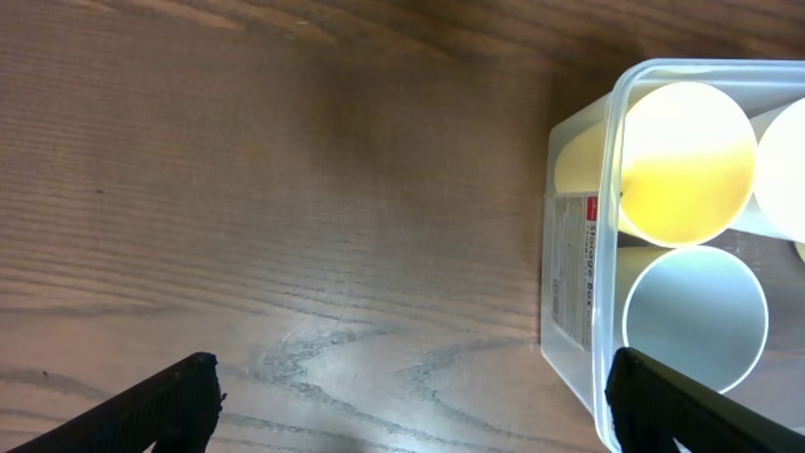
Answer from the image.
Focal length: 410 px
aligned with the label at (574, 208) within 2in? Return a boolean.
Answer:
false
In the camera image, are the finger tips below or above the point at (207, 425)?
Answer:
above
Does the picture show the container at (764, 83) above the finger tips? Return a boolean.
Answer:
true
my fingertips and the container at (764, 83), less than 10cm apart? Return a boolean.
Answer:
false
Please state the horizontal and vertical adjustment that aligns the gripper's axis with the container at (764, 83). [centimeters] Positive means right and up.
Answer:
[17.2, 4.9]
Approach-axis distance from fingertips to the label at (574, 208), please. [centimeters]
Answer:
13.7
